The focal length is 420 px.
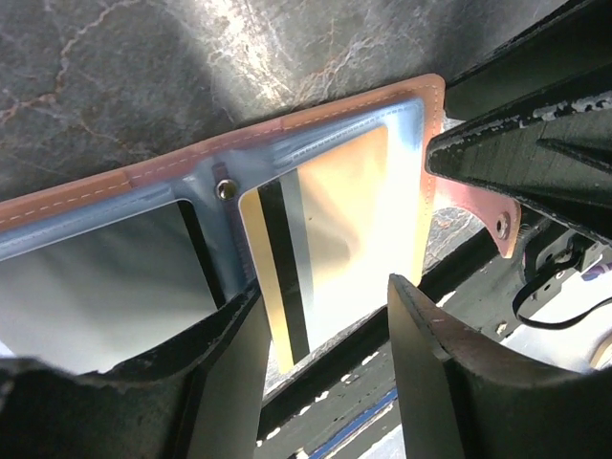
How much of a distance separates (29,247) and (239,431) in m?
0.066

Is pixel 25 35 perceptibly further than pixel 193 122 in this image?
No

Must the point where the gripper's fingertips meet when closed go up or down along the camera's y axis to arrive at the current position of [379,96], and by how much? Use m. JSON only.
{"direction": "up", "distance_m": 0.061}

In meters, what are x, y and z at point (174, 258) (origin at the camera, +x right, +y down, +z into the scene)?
(-0.038, 0.009, 0.124)

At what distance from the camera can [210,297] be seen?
0.139 metres

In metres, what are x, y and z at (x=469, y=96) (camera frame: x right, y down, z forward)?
(0.054, -0.044, 0.134)

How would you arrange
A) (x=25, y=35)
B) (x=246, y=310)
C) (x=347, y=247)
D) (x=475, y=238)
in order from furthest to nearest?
(x=475, y=238), (x=347, y=247), (x=246, y=310), (x=25, y=35)

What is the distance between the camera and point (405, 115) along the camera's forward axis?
5.27 inches

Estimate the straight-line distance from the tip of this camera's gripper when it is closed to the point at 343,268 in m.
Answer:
0.017

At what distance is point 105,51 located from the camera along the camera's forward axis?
0.298 ft

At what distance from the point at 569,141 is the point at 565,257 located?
0.633ft

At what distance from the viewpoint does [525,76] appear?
4.73 inches

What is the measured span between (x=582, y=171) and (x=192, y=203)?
10.5cm

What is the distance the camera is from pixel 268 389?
0.670ft

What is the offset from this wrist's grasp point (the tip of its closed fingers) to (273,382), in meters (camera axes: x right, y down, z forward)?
(-0.025, 0.056, 0.054)

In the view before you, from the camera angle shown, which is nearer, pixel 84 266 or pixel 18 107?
pixel 18 107

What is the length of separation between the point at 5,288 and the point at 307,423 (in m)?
0.181

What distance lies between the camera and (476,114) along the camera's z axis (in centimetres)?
13.8

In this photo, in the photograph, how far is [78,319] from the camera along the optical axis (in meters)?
0.119

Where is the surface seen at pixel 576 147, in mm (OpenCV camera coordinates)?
(67, -20, 98)

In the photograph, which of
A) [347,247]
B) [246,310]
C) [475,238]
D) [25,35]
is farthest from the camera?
[475,238]

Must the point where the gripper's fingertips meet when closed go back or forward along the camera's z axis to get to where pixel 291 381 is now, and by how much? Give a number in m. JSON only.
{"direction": "forward", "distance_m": 0.067}

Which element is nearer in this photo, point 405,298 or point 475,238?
point 405,298

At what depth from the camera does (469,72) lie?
0.129 meters

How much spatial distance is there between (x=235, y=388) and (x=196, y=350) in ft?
0.049

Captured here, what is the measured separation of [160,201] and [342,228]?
0.212 feet

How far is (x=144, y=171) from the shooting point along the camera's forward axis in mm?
108
